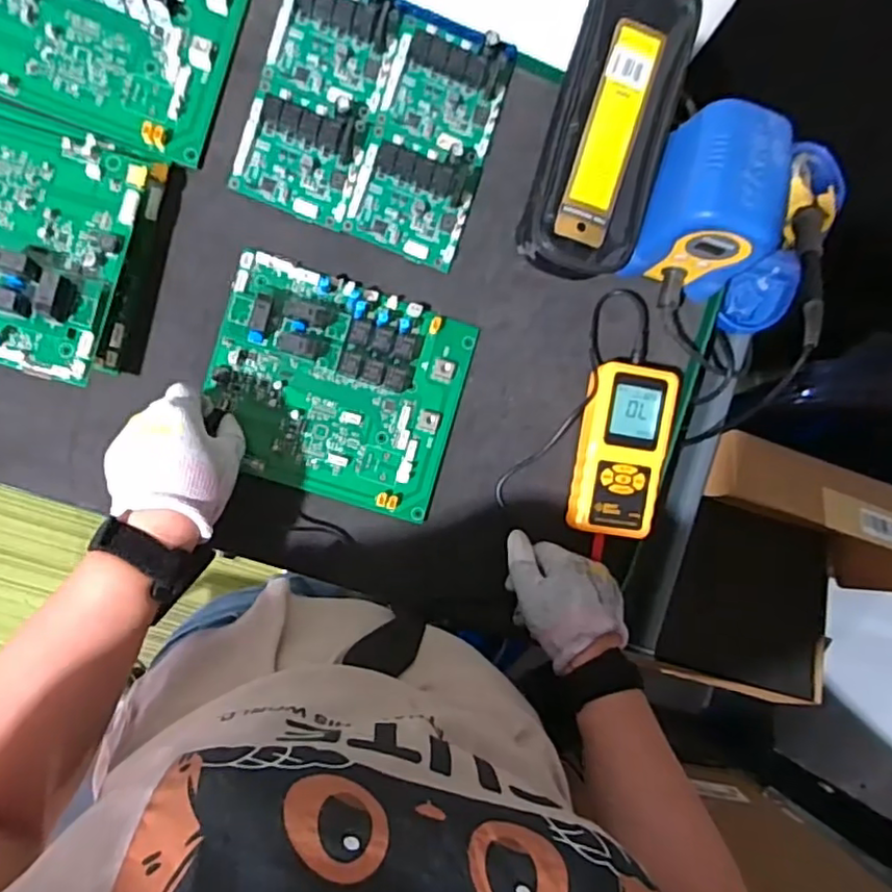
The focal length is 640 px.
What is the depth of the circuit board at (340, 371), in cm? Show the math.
Endpoints: (213, 350), (454, 420)
True span ≈ 20.3 cm
Span in pixels = sqrt((454 - 213)^2 + (420 - 350)^2) = 251 px
Depth = focal length * true span / span in pixels = 640 * 20.3 / 251 = 51.8 cm
